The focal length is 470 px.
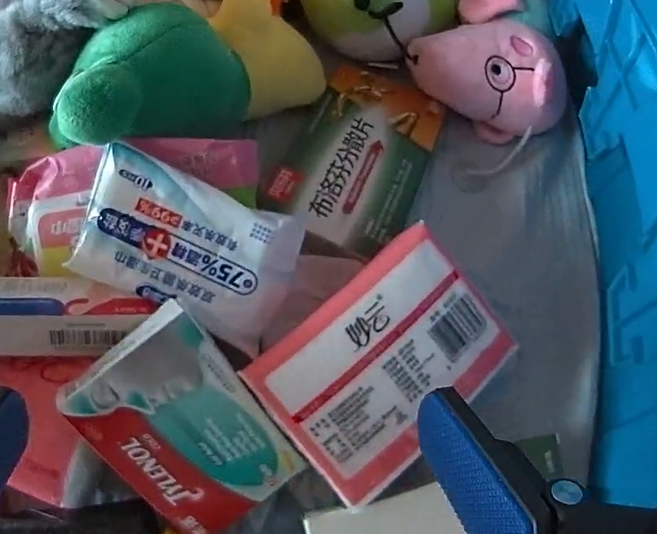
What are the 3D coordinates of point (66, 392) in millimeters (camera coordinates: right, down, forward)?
(-108, 55, 173)

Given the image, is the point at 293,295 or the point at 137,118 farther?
the point at 293,295

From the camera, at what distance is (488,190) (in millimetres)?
317

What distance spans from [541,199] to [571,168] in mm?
48

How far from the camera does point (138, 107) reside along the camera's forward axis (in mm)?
198

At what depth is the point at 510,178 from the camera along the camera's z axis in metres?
0.322

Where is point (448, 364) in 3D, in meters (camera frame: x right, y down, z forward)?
(0.057, 0.045, 0.215)

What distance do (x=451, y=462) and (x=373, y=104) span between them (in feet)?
0.878

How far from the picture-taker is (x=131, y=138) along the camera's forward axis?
8.19 inches

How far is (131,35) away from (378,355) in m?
0.190

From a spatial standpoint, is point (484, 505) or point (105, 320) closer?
point (484, 505)

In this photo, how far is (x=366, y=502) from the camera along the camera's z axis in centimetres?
19.9

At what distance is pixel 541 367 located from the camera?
27.0cm

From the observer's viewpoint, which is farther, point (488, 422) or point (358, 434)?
point (488, 422)

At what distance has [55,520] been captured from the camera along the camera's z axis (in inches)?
7.32

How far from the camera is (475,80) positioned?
0.298m

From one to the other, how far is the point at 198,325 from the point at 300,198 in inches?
4.54
